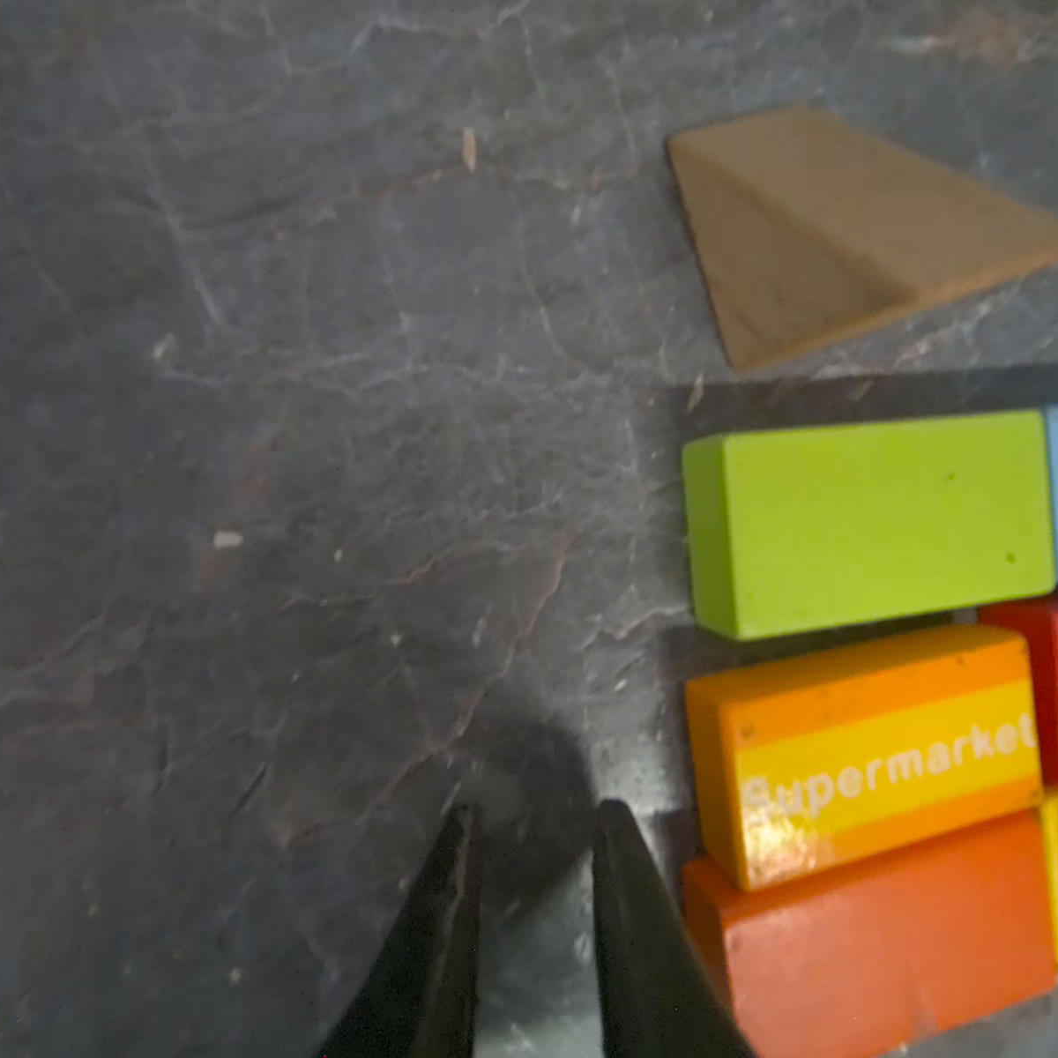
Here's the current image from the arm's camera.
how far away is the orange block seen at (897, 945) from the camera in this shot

About 0.096 m.

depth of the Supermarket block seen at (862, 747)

Maybe 0.096 m.

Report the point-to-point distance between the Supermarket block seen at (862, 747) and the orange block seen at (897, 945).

0.031 m or so.

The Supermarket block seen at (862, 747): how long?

Approximately 0.060 m.

